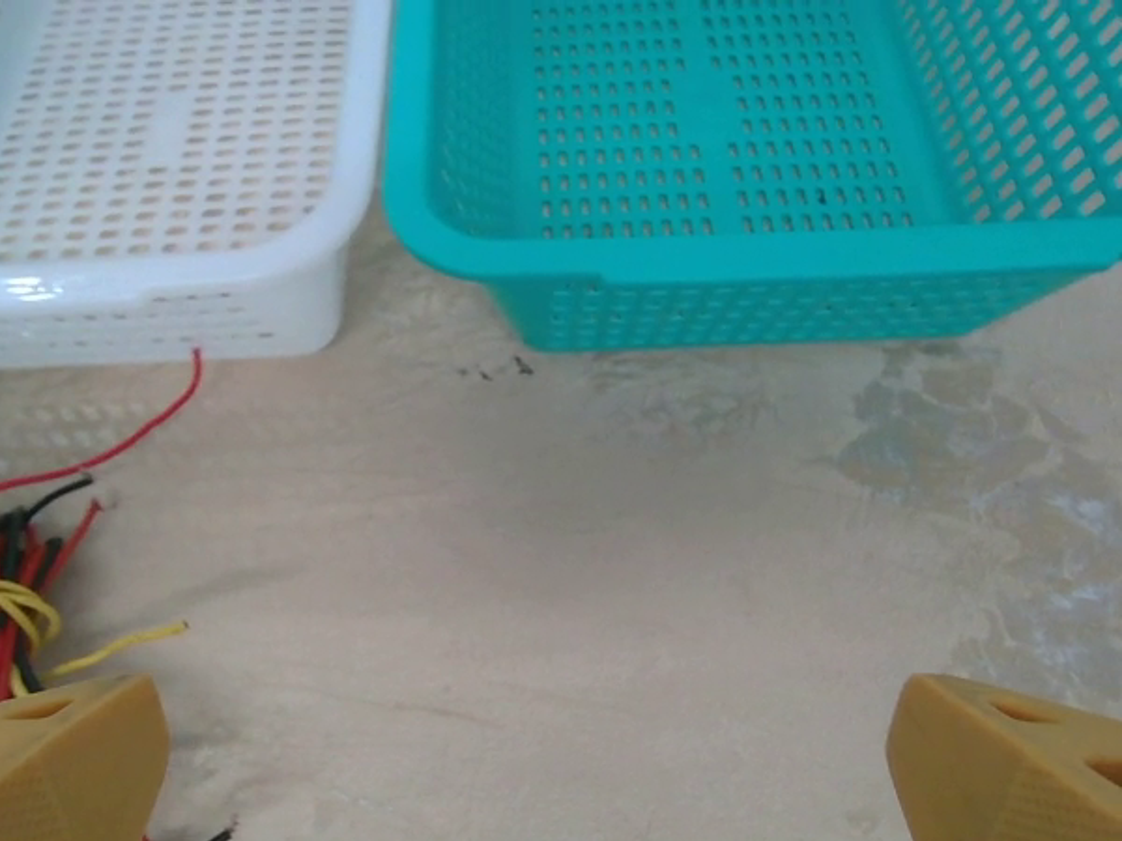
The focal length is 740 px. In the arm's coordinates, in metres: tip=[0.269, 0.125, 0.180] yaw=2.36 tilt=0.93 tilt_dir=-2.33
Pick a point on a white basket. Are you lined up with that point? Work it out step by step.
White basket: pixel (152, 167)
Spot straight below the gripper: (546, 769)
Gap right in the picture ≈ -0.188 m
Gap up in the picture ≈ 0.267 m
Picture right, in the arm's axes = (cos(yaw), sin(yaw)) = (cos(2.36), sin(2.36)) = (-0.710, 0.704)
Picture up, in the arm's axes = (-sin(yaw), cos(yaw)) = (-0.704, -0.710)
Move = gap right × picture right + gap up × picture up = -0.188 × (-0.710, 0.704) + 0.267 × (-0.704, -0.710) = (-0.054, -0.322) m
Goal = tip + move = (0.269, 0.125) + (-0.054, -0.322) = (0.215, -0.197) m
Distance to move = √((-0.054)² + (-0.322)²) = 0.326 m
Lined up (within 0.02 m)? 0.326 ≥ 0.02, so no
